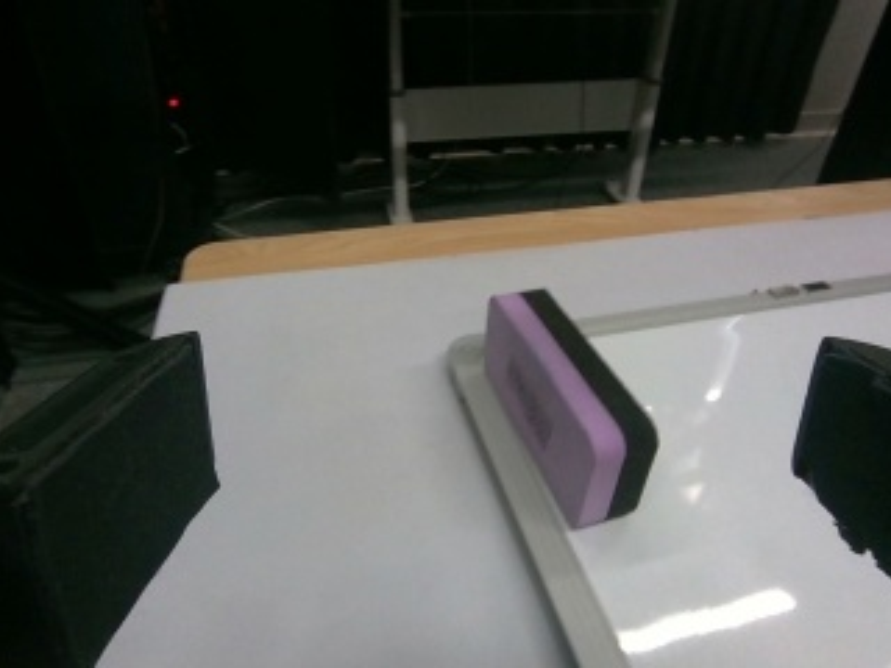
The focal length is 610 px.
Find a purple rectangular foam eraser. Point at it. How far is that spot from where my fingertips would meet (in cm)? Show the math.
Where the fingertips would meet: pixel (497, 374), depth ≈ 11.4 cm
Purple rectangular foam eraser: pixel (569, 407), depth ≈ 23.0 cm
Ahead = object depth − fingertip depth = 23.0 − 11.4 = 11.6 cm
Right of the fingertips ≈ 3.7 cm
Down from the fingertips ≈ 2.0 cm
Distance = √(ahead² + right² + down²) = √(11.6² + 3.7² + 2.0²) = 12.3 cm
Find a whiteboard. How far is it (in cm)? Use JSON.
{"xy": [716, 580], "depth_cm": 22.9}
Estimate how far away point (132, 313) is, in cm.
141.9
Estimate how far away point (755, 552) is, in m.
0.238
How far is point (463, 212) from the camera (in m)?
2.001
